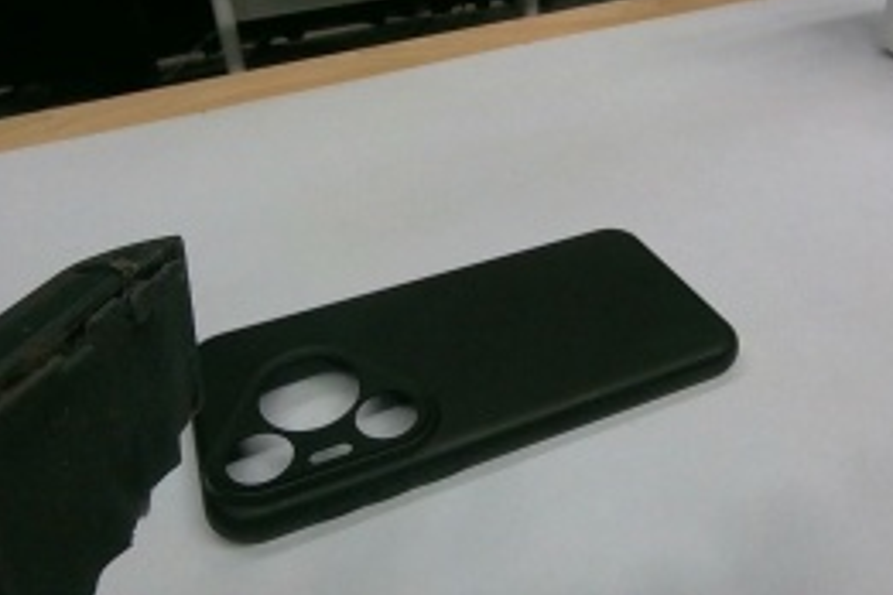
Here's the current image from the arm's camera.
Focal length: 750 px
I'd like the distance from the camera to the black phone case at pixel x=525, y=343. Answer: That's 23.5 centimeters.
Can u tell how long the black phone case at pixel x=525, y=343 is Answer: close to 16.0 centimeters
